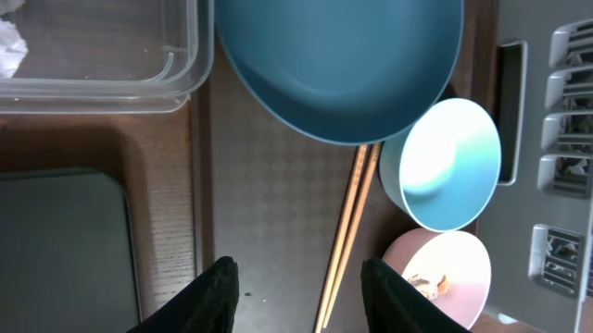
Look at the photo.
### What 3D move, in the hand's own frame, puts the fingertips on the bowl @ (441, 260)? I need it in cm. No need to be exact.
The hand-frame displacement from the fingertips to the bowl @ (441, 260) is 15 centimetres right, 16 centimetres down and 17 centimetres forward.

